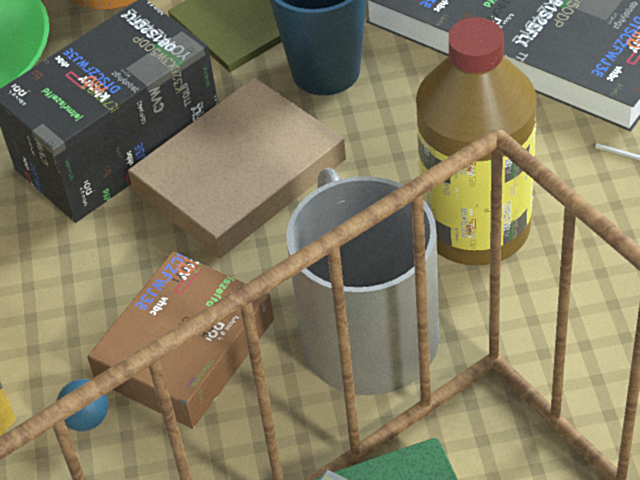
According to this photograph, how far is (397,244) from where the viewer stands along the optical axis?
908 mm

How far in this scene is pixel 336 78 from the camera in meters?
1.040

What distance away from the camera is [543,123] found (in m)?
1.022

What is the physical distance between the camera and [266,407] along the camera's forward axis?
2.539 ft

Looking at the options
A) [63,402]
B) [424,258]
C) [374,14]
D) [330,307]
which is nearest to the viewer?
[63,402]

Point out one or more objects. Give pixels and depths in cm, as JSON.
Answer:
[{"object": "tile", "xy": [230, 28], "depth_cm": 109.1}, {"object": "mug", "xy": [363, 265], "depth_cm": 93.2}]

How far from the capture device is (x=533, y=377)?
898 millimetres

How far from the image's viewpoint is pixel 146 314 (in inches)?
35.99

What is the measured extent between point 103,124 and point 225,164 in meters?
0.082

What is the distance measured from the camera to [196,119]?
3.361 feet

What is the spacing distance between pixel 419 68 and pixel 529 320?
0.726 feet

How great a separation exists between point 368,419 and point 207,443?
92 millimetres

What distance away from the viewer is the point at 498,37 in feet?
2.789

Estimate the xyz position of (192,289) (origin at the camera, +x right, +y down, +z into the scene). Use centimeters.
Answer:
(-7.5, 2.9, 92.3)

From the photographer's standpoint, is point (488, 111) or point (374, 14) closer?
point (488, 111)

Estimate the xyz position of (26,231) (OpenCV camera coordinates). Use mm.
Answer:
(-186, -5, 997)

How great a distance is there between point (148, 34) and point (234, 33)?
10.1cm

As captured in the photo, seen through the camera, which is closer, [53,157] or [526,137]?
[526,137]
